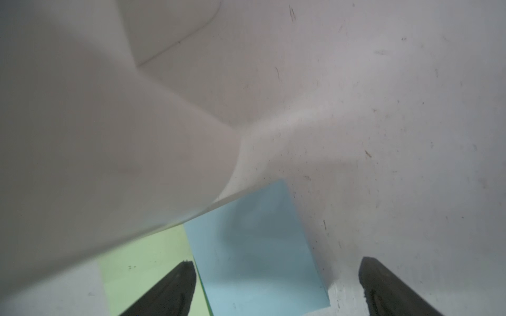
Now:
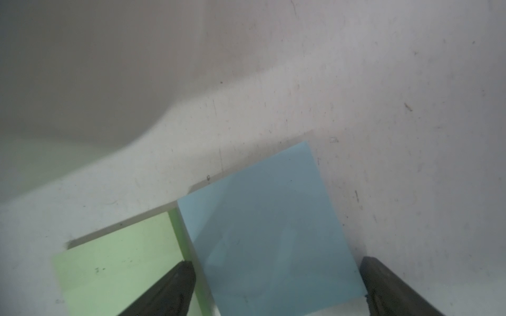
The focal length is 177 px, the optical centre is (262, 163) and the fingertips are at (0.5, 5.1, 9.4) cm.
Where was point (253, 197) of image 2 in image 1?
[242, 220]
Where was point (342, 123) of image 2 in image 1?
[313, 164]
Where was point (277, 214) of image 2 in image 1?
[260, 235]
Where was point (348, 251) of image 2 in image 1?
[316, 271]
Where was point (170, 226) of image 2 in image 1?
[185, 236]
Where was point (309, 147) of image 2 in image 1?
[286, 183]
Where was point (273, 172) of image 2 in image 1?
[257, 202]
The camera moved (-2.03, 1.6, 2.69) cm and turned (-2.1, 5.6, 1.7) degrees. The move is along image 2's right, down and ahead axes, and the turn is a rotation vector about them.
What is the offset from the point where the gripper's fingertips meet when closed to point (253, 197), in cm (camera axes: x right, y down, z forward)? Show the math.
Match in image 1: (242, 220)
Lens distortion: small
With the camera's turn undone = (242, 220) rotated by (2.1, -5.6, -1.7) degrees = (226, 215)
Disparity in x = 226 − 253 = -27 px
Pixels from centre = 226 − 262 = -36 px
Depth = (focal length × move right − pixels from centre × move ahead) / disparity = (177 × (-2.03) − (-36) × 2.69) / (-27) = (-359.31 − (-96.84)) / (-27) = -262.47 / (-27) = 9.7 cm
Right of the camera ≈ -0.5 cm
Down from the camera ≈ 1.7 cm
From the fingertips = (right, down, depth) − fingertips = (-0.5, 1.7, 9.7) − (0.5, 5.1, 9.4) = (-1.0, -3.4, 0.3) cm
Between the fingers? no
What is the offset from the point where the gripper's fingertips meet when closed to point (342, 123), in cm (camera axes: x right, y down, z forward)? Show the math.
Match in image 1: (313, 164)
Lens distortion: small
With the camera's turn undone = (313, 164) rotated by (2.1, -5.6, -1.7) degrees = (295, 156)
Disparity in x = 295 − 342 = -47 px
Pixels from centre = 295 − 262 = 33 px
Depth = (focal length × move right − pixels from centre × move ahead) / disparity = (177 × (-2.03) − 33 × 2.69) / (-47) = (-359.31 − 88.77) / (-47) = -448.08 / (-47) = 9.5 cm
Right of the camera ≈ 4.3 cm
Down from the camera ≈ -2.0 cm
From the fingertips = (right, down, depth) − fingertips = (4.3, -2.0, 9.5) − (0.5, 5.1, 9.4) = (3.8, -7.1, 0.1) cm
Between the fingers? no
